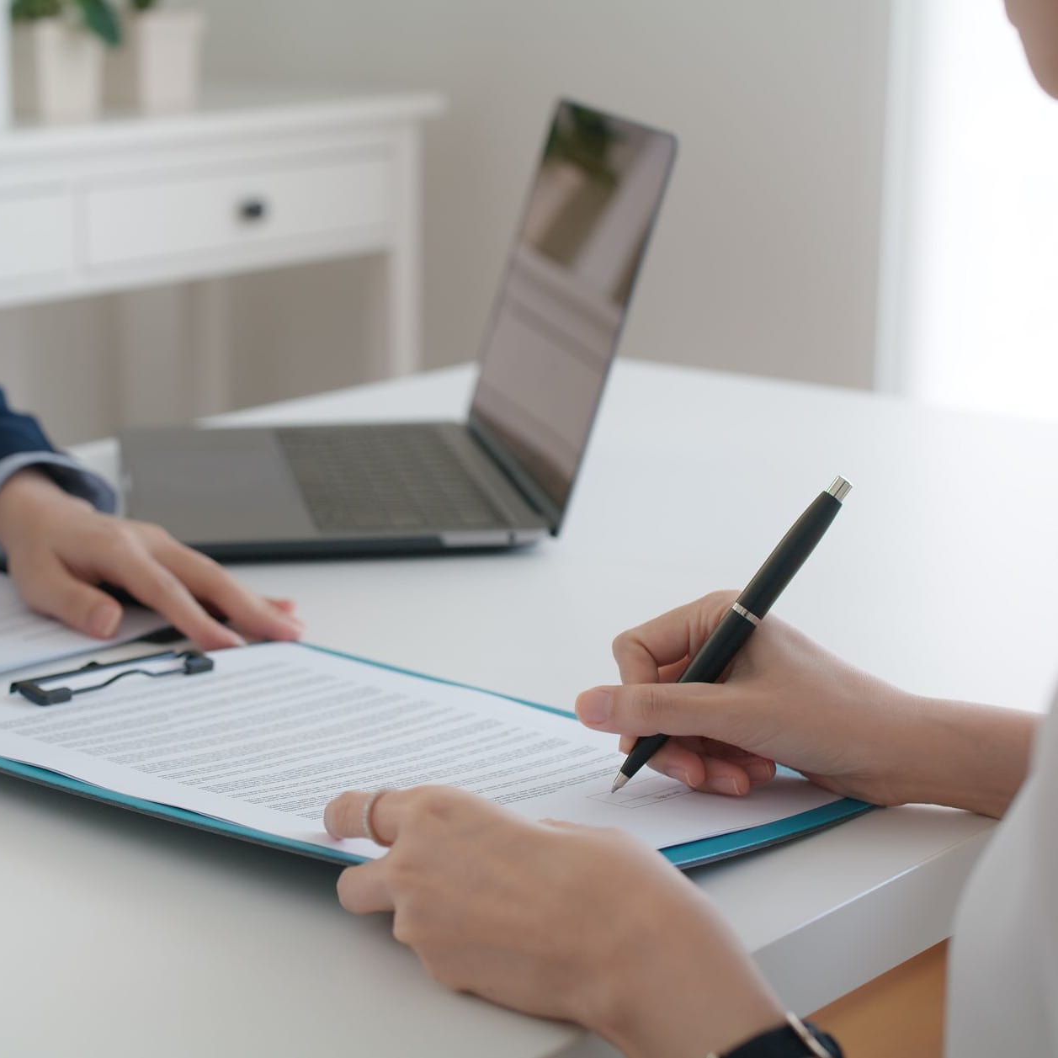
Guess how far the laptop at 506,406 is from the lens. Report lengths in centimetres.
The camera is 119.2 cm from the laptop at 506,406.

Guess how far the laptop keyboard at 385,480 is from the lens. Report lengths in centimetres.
The camera is 115.2 cm from the laptop keyboard at 385,480.

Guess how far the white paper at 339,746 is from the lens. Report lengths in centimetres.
The camera is 80.8 cm from the white paper at 339,746.

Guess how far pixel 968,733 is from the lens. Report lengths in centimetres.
The camera is 78.7 cm from pixel 968,733.

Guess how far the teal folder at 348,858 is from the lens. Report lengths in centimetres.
The camera is 72.4 cm from the teal folder at 348,858.

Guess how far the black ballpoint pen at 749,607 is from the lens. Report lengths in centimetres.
The camera is 78.9 cm from the black ballpoint pen at 749,607.

